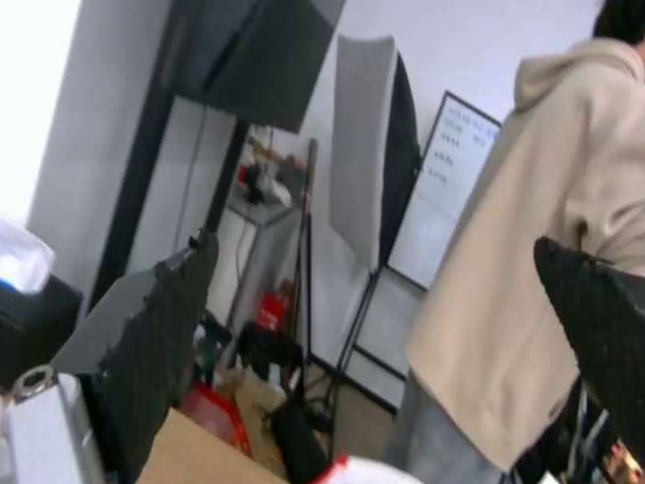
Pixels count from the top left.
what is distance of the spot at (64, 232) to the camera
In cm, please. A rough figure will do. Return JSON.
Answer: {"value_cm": 83}
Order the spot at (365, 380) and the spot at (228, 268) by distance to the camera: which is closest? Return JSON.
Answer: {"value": "spot at (228, 268)"}
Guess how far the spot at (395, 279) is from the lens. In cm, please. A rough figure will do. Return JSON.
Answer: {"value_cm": 247}
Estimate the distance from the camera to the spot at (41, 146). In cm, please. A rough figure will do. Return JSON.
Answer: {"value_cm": 70}
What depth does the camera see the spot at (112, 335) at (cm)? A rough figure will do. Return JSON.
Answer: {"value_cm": 8}
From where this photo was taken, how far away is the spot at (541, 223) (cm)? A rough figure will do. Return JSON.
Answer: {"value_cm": 73}
